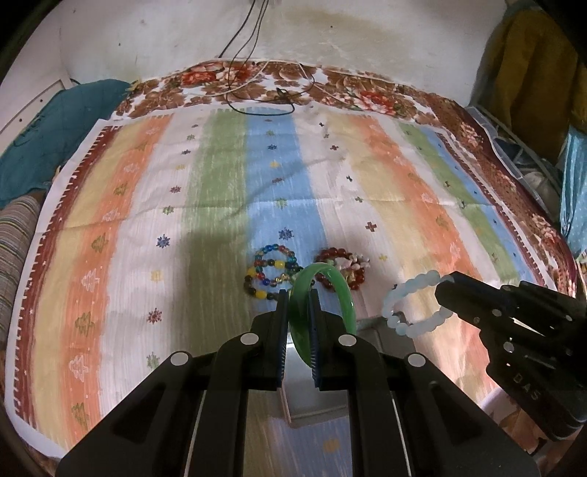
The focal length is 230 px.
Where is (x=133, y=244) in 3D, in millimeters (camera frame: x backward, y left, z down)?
(-279, 250, 3)

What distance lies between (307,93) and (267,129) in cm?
30.4

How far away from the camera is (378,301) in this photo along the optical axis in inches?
11.47

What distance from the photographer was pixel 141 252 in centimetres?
27.4

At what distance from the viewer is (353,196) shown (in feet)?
1.307

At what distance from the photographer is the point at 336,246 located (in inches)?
13.18

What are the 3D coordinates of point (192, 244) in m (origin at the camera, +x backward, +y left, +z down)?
(-0.300, 0.150, 0.003)

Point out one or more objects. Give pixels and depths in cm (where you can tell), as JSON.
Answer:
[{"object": "striped cloth", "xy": [183, 219], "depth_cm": 32.1}, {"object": "multicoloured bead bracelet", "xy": [270, 273]}, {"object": "green bangle", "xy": [332, 281]}, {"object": "floral blanket", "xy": [257, 80], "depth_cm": 66.0}, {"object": "teal cloth", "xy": [55, 139]}, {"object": "striped pillow", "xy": [15, 238]}]

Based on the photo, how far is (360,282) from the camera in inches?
11.95

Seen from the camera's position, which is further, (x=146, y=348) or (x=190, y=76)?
(x=190, y=76)

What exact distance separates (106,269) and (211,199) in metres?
0.211

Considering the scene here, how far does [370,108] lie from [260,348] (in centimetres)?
85.0

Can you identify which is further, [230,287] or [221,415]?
[230,287]

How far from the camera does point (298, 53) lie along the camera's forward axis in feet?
2.208

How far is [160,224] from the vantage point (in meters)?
0.307

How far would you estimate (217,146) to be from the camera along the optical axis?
1.428 feet

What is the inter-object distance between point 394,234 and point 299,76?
70.6 cm

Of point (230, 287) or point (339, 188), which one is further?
point (339, 188)
